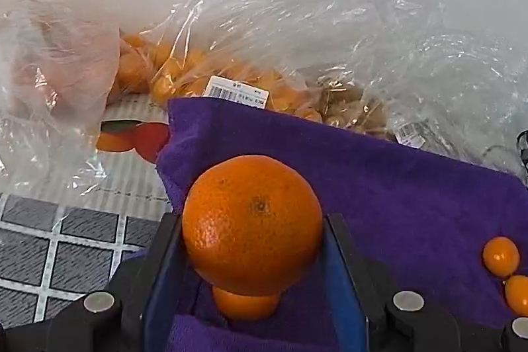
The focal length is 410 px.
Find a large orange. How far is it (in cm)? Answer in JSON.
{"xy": [249, 215], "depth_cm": 10.1}
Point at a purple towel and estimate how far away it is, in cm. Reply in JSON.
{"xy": [422, 212], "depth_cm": 33.2}
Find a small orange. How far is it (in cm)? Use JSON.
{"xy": [525, 296], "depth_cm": 24.5}
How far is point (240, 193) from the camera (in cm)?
10.4
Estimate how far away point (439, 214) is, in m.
0.333
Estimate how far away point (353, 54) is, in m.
0.415
